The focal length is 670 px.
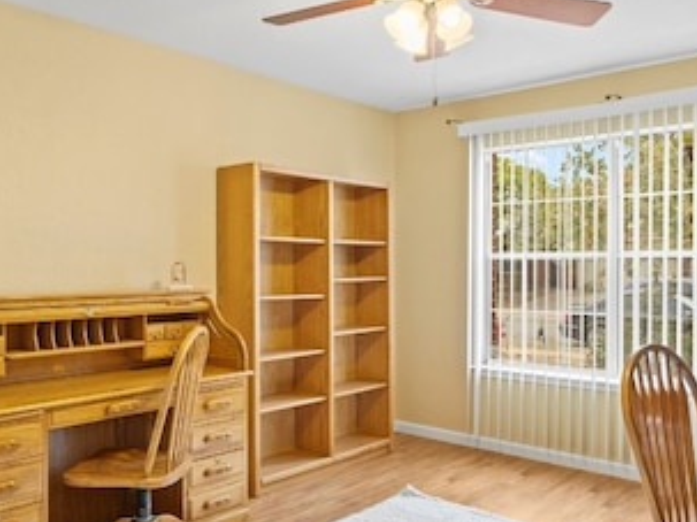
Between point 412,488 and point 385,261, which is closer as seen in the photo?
point 412,488

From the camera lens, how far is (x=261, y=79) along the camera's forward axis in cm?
445

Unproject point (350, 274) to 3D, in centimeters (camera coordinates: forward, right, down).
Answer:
(499, 2, 11)

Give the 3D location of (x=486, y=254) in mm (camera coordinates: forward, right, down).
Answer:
(4910, 1023, -46)

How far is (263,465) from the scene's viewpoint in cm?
427

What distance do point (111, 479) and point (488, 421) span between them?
2928 mm

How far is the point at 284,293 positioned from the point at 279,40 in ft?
5.56

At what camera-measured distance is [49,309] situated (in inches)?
119

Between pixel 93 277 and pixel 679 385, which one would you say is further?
pixel 93 277

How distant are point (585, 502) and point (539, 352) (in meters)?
1.15

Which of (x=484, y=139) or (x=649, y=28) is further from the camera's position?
(x=484, y=139)

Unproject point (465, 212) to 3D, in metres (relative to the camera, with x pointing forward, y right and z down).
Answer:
(4.99, 0.88, -0.36)

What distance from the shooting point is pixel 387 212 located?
16.0 ft

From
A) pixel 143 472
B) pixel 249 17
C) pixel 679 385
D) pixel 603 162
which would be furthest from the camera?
pixel 603 162

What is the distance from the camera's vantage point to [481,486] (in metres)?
4.04

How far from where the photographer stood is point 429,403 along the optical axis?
5.24 meters

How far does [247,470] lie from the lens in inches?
144

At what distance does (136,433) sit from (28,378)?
615 millimetres

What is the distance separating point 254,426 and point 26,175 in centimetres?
181

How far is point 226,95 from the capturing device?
4.22 metres

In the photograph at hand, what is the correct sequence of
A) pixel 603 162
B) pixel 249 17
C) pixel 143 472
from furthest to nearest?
pixel 603 162
pixel 249 17
pixel 143 472

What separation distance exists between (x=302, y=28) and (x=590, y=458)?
3.21 metres

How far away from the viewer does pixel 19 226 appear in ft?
10.7
